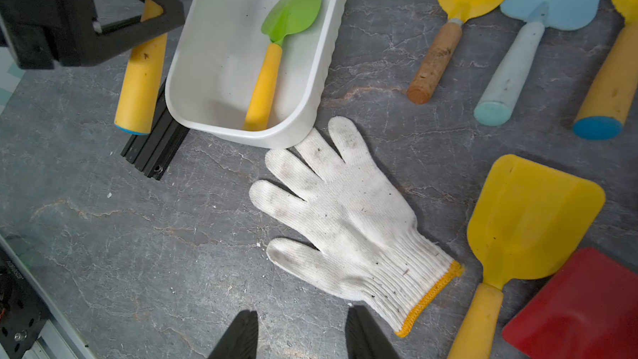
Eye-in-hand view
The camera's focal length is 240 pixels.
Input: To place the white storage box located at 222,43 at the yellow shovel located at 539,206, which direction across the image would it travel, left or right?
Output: right
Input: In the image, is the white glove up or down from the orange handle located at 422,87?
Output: down
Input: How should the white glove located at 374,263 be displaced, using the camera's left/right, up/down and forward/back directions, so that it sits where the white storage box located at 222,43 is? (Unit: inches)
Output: 6.7 inches to the left; 9.5 inches up; 3.6 inches forward
